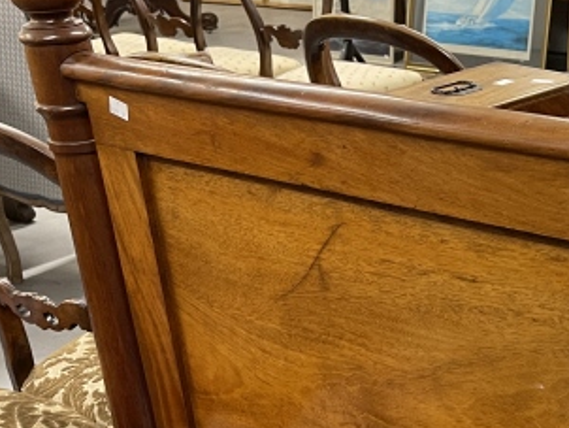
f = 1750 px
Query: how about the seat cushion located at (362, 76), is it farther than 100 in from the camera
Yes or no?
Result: Yes.
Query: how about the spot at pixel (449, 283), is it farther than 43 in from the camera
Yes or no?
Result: Yes.
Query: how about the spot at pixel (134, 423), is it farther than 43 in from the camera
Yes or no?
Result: Yes.
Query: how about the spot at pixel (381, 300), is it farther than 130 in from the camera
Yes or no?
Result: No.
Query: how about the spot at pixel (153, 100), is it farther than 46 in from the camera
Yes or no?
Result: Yes.
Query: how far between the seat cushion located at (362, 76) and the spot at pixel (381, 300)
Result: 282.7 cm.
